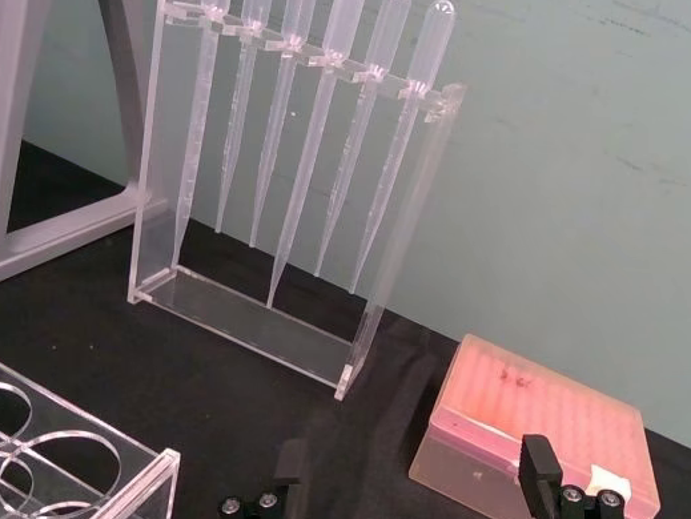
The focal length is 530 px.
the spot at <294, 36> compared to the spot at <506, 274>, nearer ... spot at <294, 36>
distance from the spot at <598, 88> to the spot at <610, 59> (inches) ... 1.2
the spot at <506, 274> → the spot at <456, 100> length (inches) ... 18.1
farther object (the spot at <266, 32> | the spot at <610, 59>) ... spot at <610, 59>
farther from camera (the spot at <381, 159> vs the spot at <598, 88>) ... spot at <381, 159>
